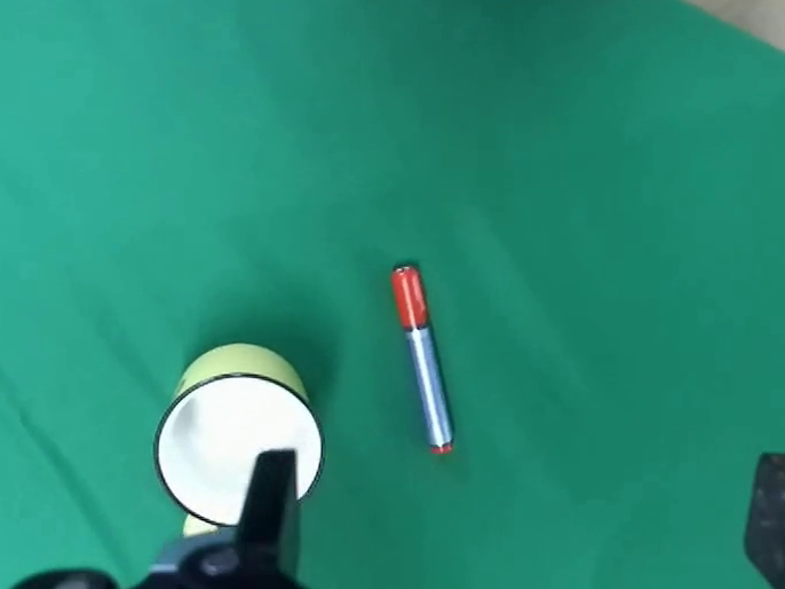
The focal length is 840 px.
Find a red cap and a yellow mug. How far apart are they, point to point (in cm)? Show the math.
Red cap: pixel (405, 275), depth ≈ 53.3 cm
Yellow mug: pixel (237, 413), depth ≈ 55.4 cm
Offset in the image plane ≈ 14.1 cm
Depth offset = 55.4 - 53.3 = 2.1 cm
Distance = sqrt(offset in the image plane^2 + depth offset^2) = sqrt(14.1^2 + 2.1^2) = 14.3 cm
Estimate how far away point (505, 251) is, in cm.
55.0
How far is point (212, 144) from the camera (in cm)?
50.2
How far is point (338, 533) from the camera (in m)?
0.60
